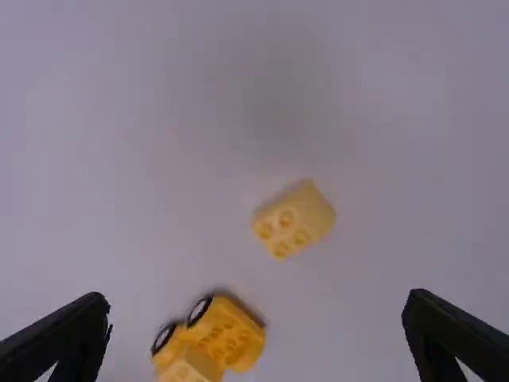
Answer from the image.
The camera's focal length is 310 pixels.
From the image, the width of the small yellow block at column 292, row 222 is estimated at 0.050m.
